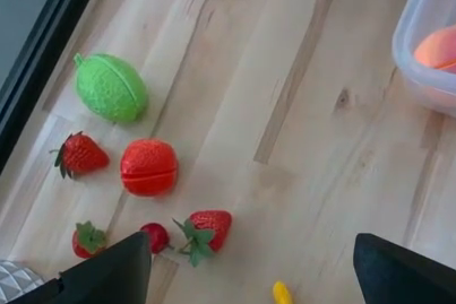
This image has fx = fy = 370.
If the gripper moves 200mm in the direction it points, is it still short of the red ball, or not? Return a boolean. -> false
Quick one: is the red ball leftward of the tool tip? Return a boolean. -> true
